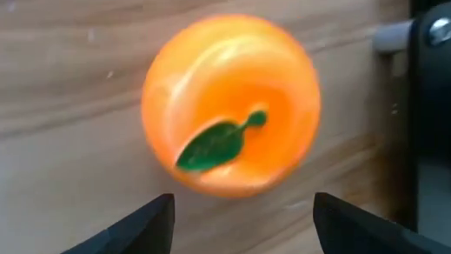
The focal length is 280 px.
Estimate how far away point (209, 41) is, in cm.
7.1
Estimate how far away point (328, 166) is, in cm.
13.5
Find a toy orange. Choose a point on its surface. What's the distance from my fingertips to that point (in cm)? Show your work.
Where the fingertips would meet: at (248, 205), depth ≈ 10.9 cm
Toy orange: at (232, 103), depth ≈ 7.3 cm
Forward = object depth - fingertip depth = 7.3 - 10.9 = -3.6 cm
Right of the fingertips ≈ -0.8 cm
Down from the fingertips ≈ -3.2 cm
Total distance = sqrt(forward^2 + right^2 + down^2) = sqrt((-3.6)^2 + (-0.8)^2 + (-3.2)^2) = 4.9 cm
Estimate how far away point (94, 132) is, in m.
0.104
